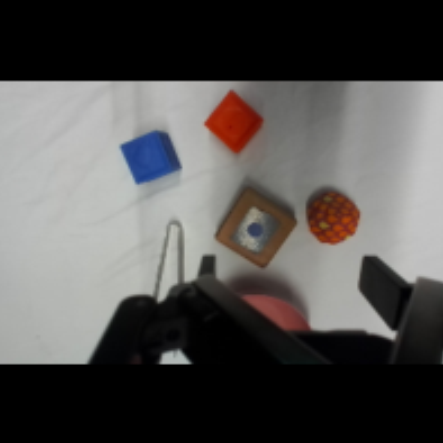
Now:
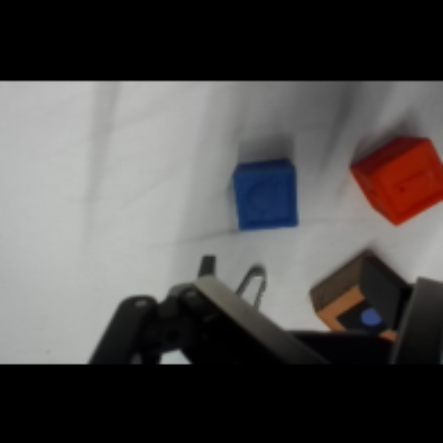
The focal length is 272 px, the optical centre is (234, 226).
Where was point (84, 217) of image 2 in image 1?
[41, 213]
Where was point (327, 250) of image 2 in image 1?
[217, 193]
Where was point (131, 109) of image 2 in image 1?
[56, 127]
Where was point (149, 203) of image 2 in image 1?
[83, 191]
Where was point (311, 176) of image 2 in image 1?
[187, 141]
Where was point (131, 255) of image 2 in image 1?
[81, 235]
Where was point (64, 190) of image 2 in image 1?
[23, 196]
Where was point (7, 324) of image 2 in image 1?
[2, 321]
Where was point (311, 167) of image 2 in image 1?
[184, 135]
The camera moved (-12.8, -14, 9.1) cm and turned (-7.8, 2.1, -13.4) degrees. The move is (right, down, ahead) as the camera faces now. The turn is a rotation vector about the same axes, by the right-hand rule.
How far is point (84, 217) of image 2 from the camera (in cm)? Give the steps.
Same point in image 1: (41, 213)
Lens distortion: small
Corrected for the turn = (41, 213) rotated by (7.8, -2.1, 13.4) degrees = (33, 126)
Disparity in y = 126 − 217 = -91 px
Pixels from centre = 126 − 226 = -100 px
Depth = (focal length × move down − pixels from centre × move ahead) ÷ disparity = (272 × (-14) − (-100) × 9.1) ÷ (-91) = (-3808 − (-910)) ÷ (-91) = -2898 ÷ (-91) = 31.8 cm
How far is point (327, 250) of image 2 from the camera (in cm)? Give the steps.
Same point in image 1: (217, 193)
Lens distortion: small
Corrected for the turn = (217, 193) rotated by (7.8, -2.1, 13.4) degrees = (219, 150)
Disparity in x = 219 − 327 = -108 px
Pixels from centre = 219 − 234 = -15 px
Depth = (focal length × move right − pixels from centre × move ahead) ÷ disparity = (272 × (-12.8) − (-15) × 9.1) ÷ (-108) = (-3481.6 − (-136.5)) ÷ (-108) = -3345.1 ÷ (-108) = 31.0 cm
